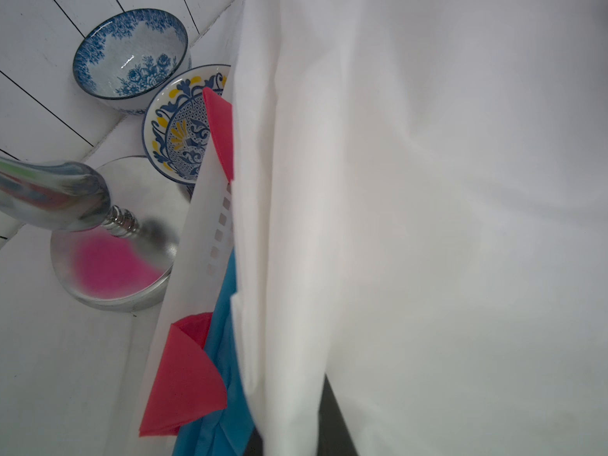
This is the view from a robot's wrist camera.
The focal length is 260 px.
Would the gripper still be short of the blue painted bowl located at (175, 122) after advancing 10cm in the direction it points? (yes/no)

Yes

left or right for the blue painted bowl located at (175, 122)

left

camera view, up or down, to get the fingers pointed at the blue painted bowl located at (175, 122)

up

